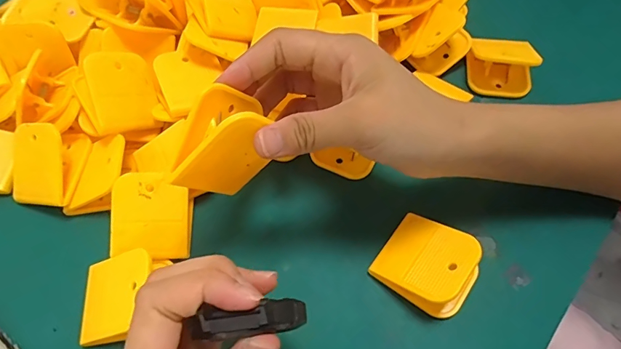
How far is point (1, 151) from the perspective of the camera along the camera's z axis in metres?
0.304

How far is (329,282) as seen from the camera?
0.853 ft

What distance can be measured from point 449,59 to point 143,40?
0.775 ft

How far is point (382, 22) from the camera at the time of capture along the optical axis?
0.324 metres

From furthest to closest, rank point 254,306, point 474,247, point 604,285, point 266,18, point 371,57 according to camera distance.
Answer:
point 604,285
point 266,18
point 474,247
point 371,57
point 254,306

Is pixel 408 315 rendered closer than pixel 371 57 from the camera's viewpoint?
No

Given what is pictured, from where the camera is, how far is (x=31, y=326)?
263mm

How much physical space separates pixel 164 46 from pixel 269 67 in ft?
0.479

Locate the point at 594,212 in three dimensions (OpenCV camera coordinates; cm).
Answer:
(18.5, 2.5, 27.1)

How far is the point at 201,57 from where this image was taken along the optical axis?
1.011ft

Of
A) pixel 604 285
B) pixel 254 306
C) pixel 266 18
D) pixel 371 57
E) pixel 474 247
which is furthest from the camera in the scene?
pixel 604 285

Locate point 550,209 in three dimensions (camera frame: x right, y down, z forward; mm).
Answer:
(158, 23, 274)

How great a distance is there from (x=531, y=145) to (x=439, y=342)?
0.123m

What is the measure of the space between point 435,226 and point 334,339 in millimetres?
92

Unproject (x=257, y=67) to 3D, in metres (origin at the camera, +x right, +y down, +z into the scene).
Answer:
(-0.027, -0.055, 0.213)

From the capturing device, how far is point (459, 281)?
0.229 meters

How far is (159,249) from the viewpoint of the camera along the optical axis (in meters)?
0.267

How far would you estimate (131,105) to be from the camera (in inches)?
11.61

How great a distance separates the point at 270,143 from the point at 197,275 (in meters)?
0.068

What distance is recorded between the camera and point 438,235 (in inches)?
9.86

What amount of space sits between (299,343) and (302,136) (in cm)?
12.7

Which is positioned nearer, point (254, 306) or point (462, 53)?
point (254, 306)

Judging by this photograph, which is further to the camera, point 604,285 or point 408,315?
point 604,285
